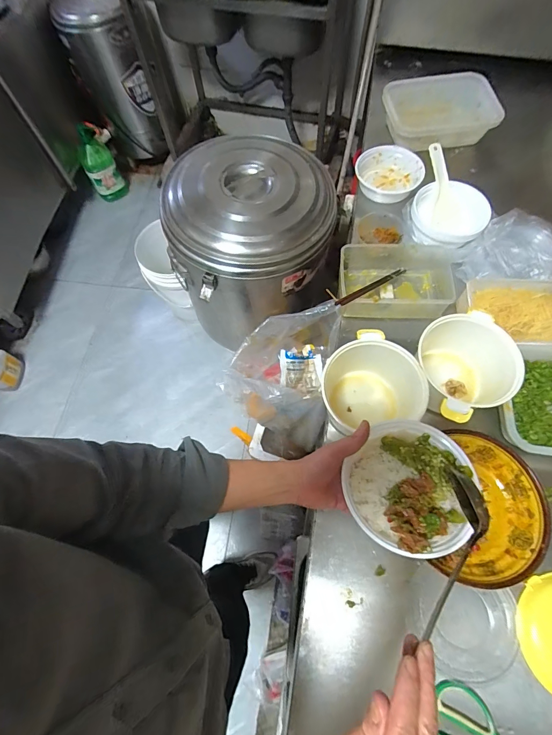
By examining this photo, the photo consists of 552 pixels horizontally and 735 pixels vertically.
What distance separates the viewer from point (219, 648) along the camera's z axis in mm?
383

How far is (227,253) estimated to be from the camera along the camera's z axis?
0.77 m

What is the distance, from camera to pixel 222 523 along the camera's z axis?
4.329 feet

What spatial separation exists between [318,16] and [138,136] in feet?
3.66

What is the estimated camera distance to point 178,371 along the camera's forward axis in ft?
5.04

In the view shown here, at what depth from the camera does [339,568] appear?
584 mm

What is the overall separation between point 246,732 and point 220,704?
969mm

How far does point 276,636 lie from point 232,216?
4.224ft

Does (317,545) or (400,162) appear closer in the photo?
(317,545)

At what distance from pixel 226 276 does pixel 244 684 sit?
1.24 m

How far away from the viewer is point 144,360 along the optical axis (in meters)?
1.58

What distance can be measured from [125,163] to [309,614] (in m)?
2.41

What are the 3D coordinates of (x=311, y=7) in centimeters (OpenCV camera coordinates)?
(12.6, -129.2, 124.4)

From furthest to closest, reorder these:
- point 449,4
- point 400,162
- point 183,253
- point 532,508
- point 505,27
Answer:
point 505,27
point 449,4
point 400,162
point 183,253
point 532,508

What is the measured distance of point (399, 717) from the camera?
24.5 cm

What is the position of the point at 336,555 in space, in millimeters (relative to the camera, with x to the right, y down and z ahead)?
(103, 320, 593)

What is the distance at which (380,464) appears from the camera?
467mm

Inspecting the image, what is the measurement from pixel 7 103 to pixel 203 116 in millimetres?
988

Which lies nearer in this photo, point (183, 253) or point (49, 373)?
point (183, 253)

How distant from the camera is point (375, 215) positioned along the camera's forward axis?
836 millimetres

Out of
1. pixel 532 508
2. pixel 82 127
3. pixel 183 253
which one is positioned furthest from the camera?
pixel 82 127

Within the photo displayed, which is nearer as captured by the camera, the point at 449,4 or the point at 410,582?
the point at 410,582

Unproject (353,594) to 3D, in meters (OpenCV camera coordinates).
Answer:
(0.125, 0.369, 0.565)
